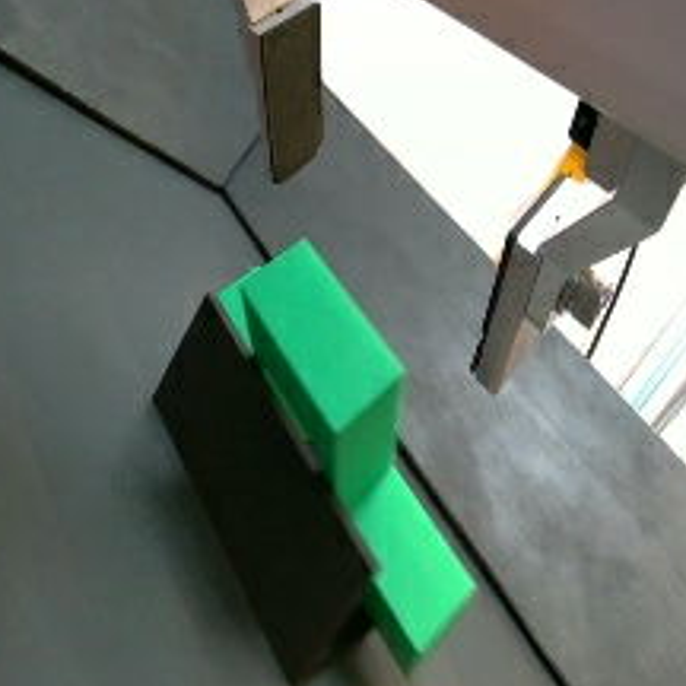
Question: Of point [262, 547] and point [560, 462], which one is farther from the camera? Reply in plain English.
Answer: Measured from the camera, the farther of point [560, 462] and point [262, 547] is point [560, 462].

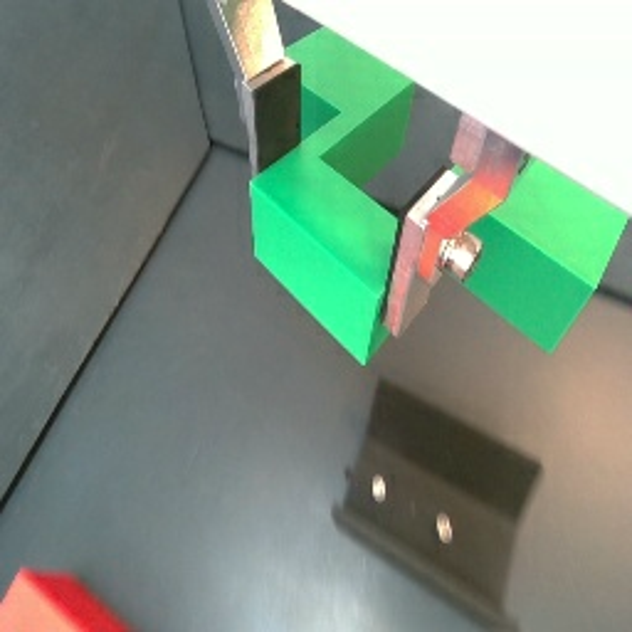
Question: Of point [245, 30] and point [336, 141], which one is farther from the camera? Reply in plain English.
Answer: Measured from the camera, the farther of point [336, 141] and point [245, 30] is point [336, 141].

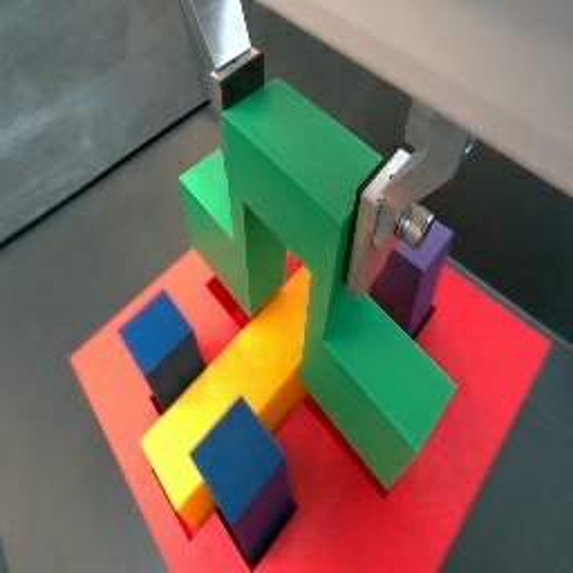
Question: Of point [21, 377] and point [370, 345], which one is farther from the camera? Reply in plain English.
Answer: Measured from the camera, the farther of point [370, 345] and point [21, 377] is point [21, 377].

